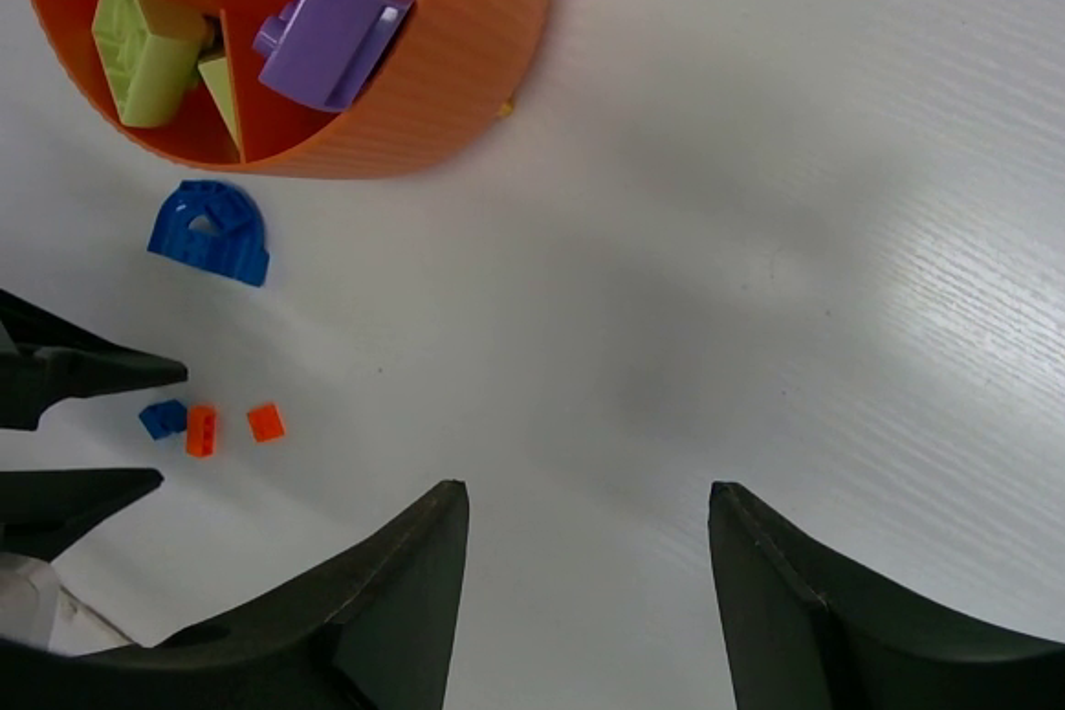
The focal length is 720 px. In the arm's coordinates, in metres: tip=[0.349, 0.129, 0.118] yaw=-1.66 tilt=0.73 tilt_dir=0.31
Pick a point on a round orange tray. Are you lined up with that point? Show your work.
Round orange tray: pixel (466, 43)
Where the gripper would land if lowered straight down: (704, 385)
Offset right in the image ≈ -0.057 m
Offset up in the image ≈ 0.108 m
Image right, in the arm's axes = (cos(yaw), sin(yaw)) = (cos(-1.66), sin(-1.66)) = (-0.089, -0.996)
Image up, in the arm's axes = (-sin(yaw), cos(yaw)) = (0.996, -0.089)
Move = offset right * image right + offset up * image up = -0.057 * (-0.089, -0.996) + 0.108 * (0.996, -0.089) = (0.113, 0.047) m
Goal = tip + move = (0.349, 0.129) + (0.113, 0.047) = (0.462, 0.176) m
Length of the move = sqrt(0.113^2 + 0.047^2) = 0.122 m
Lined up (within 0.02 m)? 0.122 >= 0.02, so no
